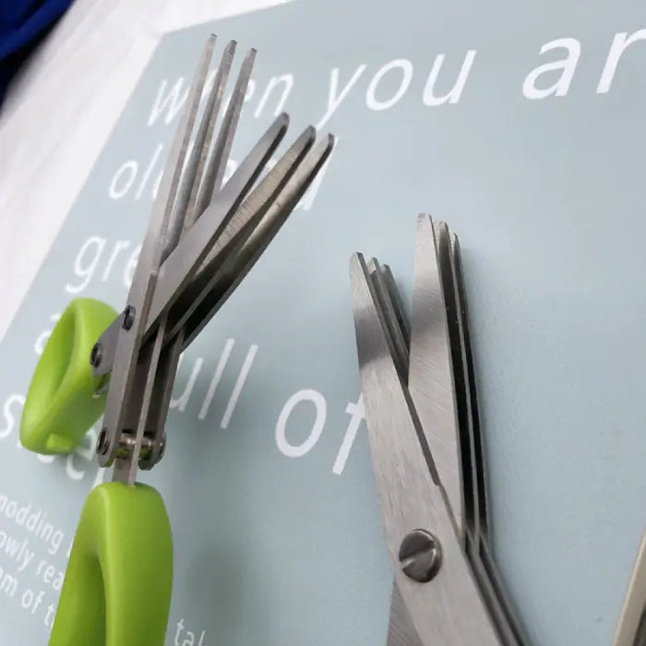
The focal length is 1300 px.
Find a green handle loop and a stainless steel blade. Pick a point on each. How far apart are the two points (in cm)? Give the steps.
Green handle loop: pixel (65, 381), depth: about 37.5 cm
Stainless steel blade: pixel (149, 272), depth: about 34.3 cm
Difference across the image: about 4.2 cm
Depth difference = 37.5 - 34.3 = 3.2 cm
Total distance = sqrt(difference across the image^2 + depth difference^2) = sqrt(4.2^2 + 3.2^2) = 5.3 cm
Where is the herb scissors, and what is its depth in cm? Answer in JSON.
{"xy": [438, 458], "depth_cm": 28.9}
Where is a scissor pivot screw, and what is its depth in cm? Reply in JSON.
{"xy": [420, 556], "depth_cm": 28.0}
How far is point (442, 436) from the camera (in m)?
0.291
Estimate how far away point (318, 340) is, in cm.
34.9
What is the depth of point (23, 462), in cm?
40.7
